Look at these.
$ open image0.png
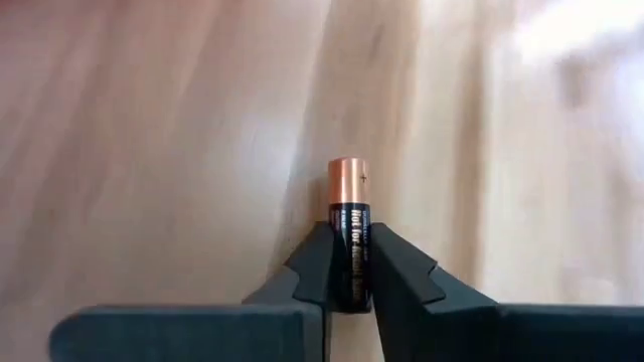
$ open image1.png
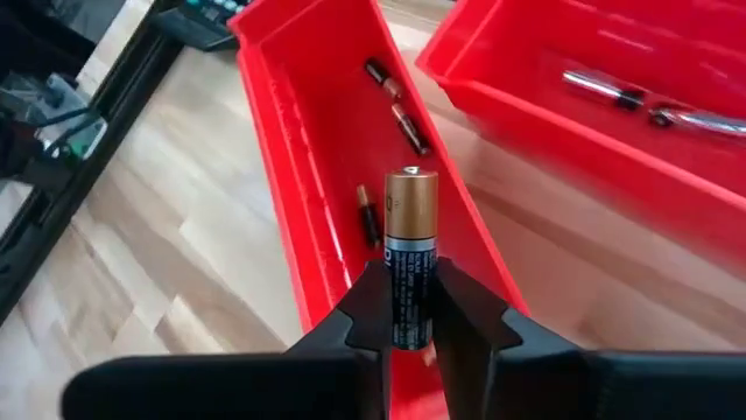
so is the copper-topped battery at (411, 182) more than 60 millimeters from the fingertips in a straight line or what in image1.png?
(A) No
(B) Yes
A
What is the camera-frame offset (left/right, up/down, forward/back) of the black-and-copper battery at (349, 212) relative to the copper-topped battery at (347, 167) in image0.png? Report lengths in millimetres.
right by 0 millimeters, then down by 13 millimeters, then back by 4 millimeters
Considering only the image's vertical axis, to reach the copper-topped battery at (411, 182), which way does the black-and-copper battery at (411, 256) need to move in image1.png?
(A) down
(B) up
B
